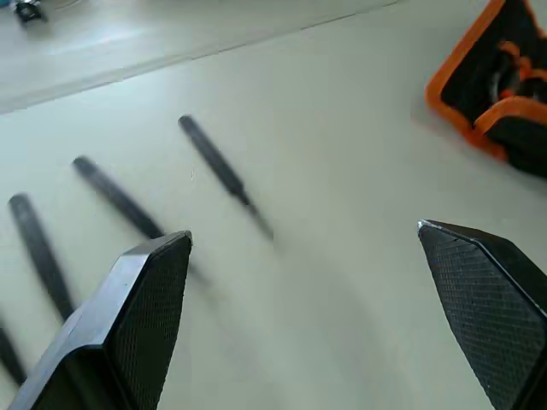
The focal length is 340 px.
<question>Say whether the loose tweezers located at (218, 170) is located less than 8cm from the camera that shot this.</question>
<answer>no</answer>
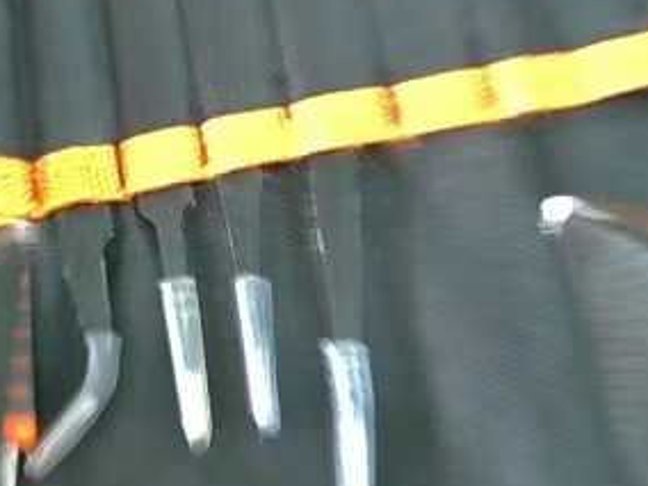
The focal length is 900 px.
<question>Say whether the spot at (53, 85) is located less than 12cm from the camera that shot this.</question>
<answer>no</answer>
